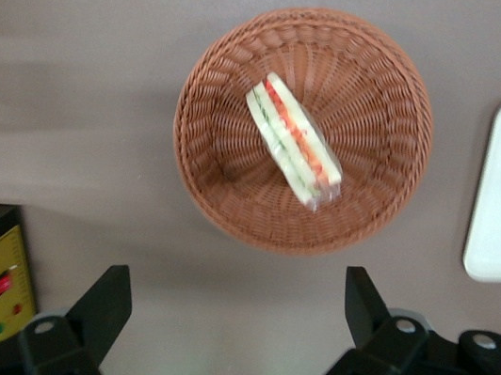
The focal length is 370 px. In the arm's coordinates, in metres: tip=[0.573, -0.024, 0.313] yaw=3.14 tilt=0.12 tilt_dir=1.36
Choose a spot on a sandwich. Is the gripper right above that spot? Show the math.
Sandwich: pixel (295, 145)
Spot straight below the gripper: (260, 139)
Gap right in the picture ≈ 0.035 m
Gap up in the picture ≈ 0.000 m
Picture right, in the arm's axes = (cos(yaw), sin(yaw)) = (cos(3.14), sin(3.14)) = (-1.000, 0.002)
Picture up, in the arm's axes = (-sin(yaw), cos(yaw)) = (-0.002, -1.000)
Move = gap right × picture right + gap up × picture up = 0.035 × (-1.000, 0.002) + 0.000 × (-0.002, -1.000) = (-0.035, 0.000) m
New position = tip + move = (0.573, -0.024) + (-0.035, 0.000) = (0.538, -0.024) m
Length of the move = √((-0.035)² + 0.000²) = 0.035 m
Lined up (within 0.02 m)? 0.035 ≥ 0.02, so no
